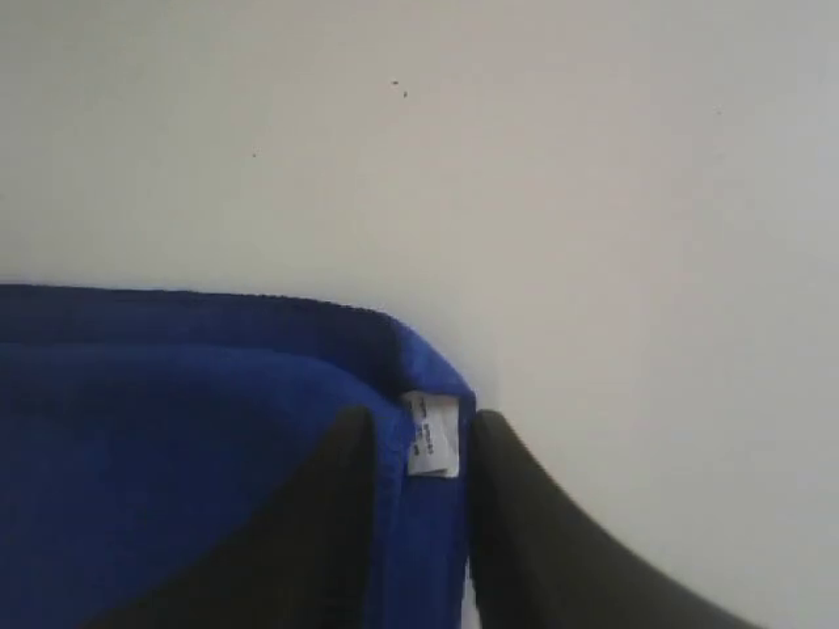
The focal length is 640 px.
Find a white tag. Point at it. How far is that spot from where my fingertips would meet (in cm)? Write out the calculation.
Where the fingertips would meet: at (414, 459), depth ≈ 12.0 cm
White tag: at (435, 448), depth ≈ 20.7 cm
Forward = object depth - fingertip depth = 20.7 - 12.0 = 8.7 cm
Right of the fingertips ≈ 0.6 cm
Down from the fingertips ≈ 2.0 cm
Total distance = √(forward² + right² + down²) = √(8.7² + 0.6² + 2.0²) = 8.9 cm
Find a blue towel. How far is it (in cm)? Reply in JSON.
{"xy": [159, 412], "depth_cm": 23.4}
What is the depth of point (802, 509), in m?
0.183
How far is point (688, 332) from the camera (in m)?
0.202
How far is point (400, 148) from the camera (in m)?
0.243
